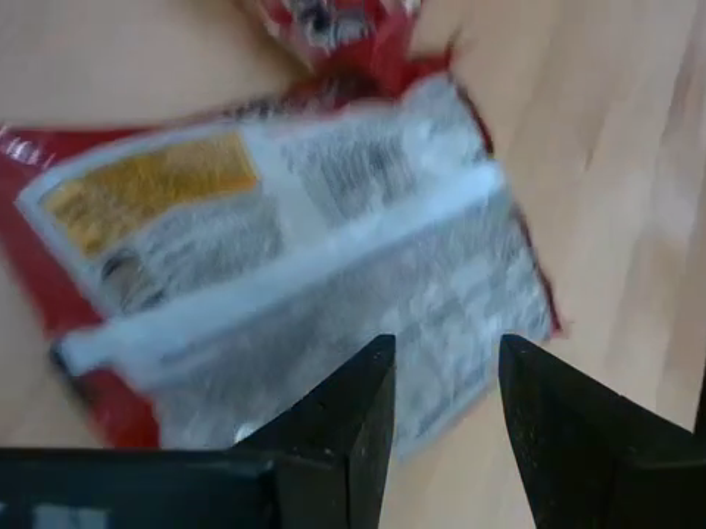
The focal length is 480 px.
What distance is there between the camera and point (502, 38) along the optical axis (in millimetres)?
195

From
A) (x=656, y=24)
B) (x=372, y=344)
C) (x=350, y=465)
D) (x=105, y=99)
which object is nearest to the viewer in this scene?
(x=350, y=465)

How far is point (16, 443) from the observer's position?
0.361 ft

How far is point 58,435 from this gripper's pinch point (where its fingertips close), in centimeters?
9.0

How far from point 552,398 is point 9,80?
0.133m

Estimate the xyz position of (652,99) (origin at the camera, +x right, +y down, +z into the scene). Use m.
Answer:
(0.167, -0.092, 0.249)

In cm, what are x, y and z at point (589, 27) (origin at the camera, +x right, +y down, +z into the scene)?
(11.7, -11.8, 22.5)

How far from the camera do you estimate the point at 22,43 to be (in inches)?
4.63

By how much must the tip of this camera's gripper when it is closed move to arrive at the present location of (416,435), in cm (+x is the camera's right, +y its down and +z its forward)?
(-0.5, 2.4, 1.4)

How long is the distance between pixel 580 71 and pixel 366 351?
19.8 centimetres

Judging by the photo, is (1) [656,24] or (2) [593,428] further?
(1) [656,24]

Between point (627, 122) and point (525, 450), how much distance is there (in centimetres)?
21.7

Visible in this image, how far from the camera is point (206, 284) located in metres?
0.107

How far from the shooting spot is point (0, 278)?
11.2 cm

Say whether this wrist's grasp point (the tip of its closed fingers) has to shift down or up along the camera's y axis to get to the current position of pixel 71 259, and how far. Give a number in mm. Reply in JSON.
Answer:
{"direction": "up", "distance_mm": 21}

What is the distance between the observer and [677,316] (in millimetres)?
246

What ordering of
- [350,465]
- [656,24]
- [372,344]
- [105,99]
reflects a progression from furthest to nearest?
1. [656,24]
2. [105,99]
3. [372,344]
4. [350,465]

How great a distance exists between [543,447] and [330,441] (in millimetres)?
39

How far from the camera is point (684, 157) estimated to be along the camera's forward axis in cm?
26.4

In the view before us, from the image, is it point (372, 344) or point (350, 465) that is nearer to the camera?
point (350, 465)

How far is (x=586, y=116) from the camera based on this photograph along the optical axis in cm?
21.8

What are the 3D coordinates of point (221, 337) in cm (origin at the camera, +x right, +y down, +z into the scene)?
(-2.9, 1.6, 10.8)

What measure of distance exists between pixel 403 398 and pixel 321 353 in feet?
0.082

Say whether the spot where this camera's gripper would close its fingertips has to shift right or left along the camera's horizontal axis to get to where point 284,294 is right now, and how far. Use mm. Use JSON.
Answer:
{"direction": "left", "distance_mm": 37}

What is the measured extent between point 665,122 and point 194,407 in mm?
282

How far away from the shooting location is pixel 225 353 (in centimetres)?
10.8
